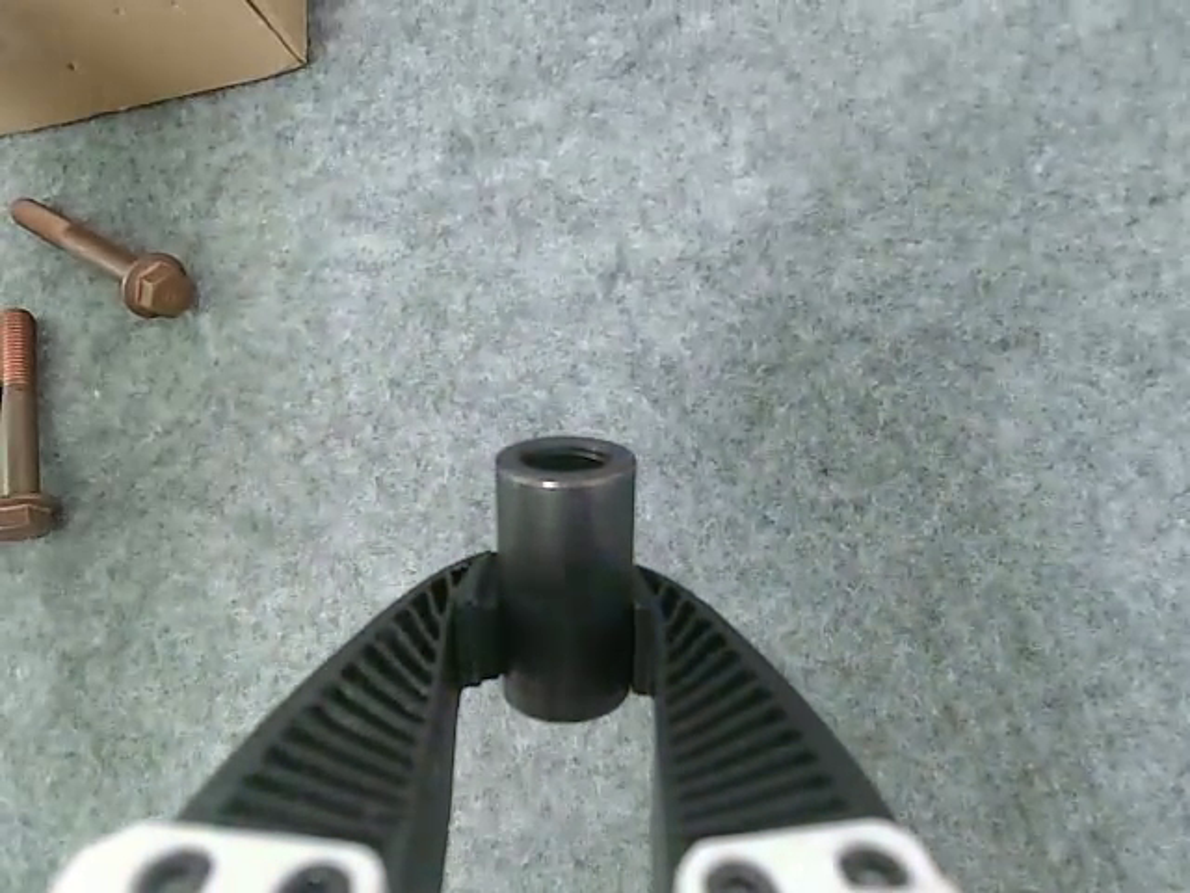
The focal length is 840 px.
Q: Which way, right or left, should the robot turn its wrist to bring the box seen at (131, 49) to the middle of the picture?
A: left
Q: To group a napkin with the box seen at (131, 49), which side of the photo, left or right, should it be placed on?
A: left
